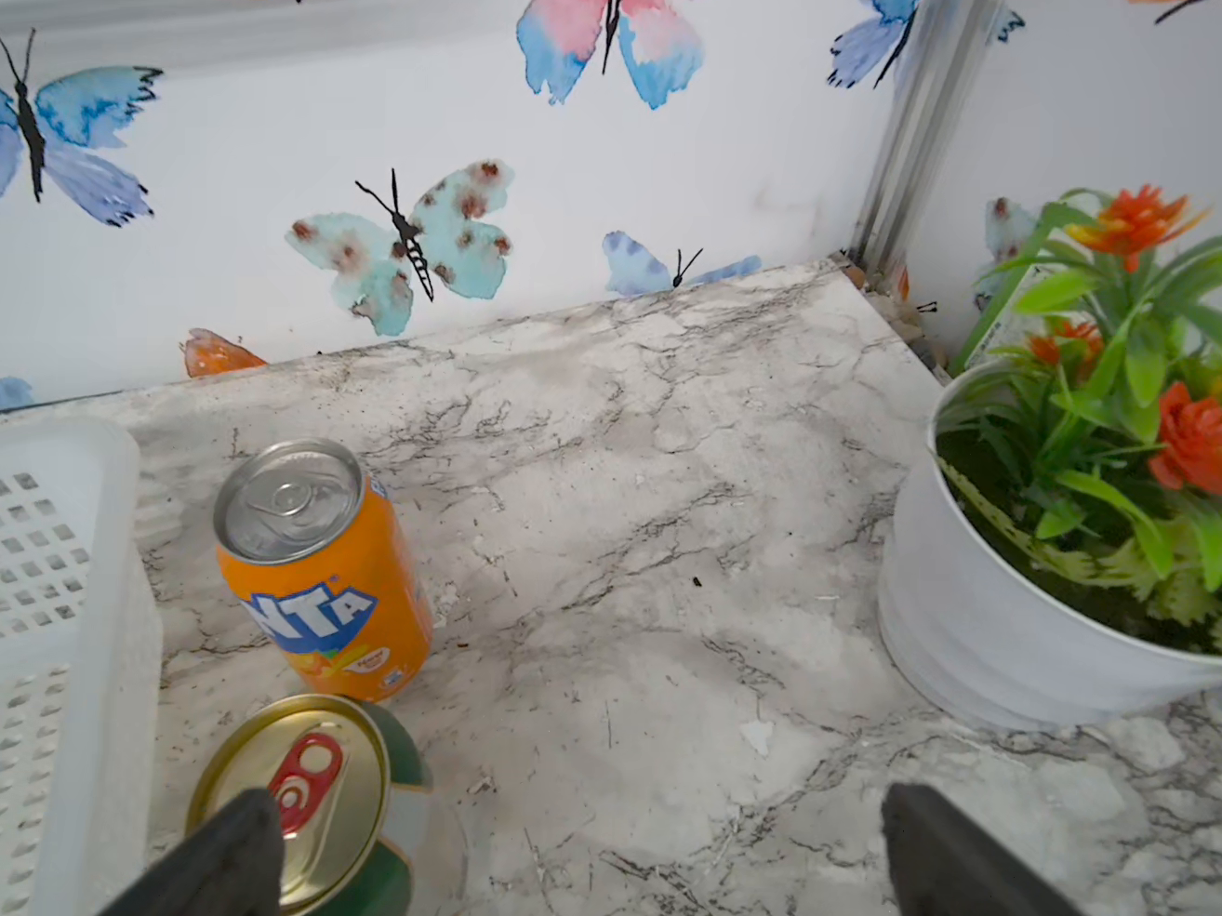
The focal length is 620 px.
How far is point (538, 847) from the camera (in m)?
0.261
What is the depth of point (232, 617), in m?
0.328
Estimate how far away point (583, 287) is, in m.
0.483
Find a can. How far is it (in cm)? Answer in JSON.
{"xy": [318, 567], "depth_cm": 21.8}
